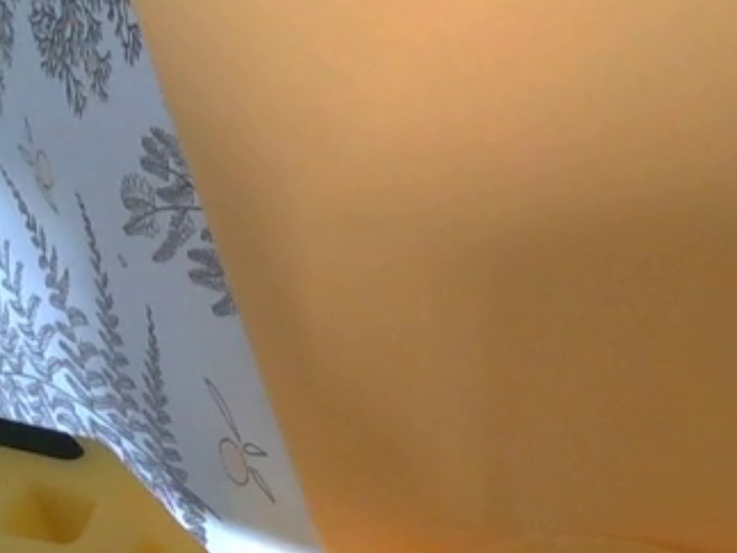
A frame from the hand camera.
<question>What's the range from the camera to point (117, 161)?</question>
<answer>about 148 millimeters</answer>
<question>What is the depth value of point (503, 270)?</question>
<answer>about 83 millimeters</answer>
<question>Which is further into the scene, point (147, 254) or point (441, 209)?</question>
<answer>point (147, 254)</answer>
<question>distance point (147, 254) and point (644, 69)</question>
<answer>about 100 millimeters</answer>
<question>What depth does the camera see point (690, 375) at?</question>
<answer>about 69 millimeters</answer>
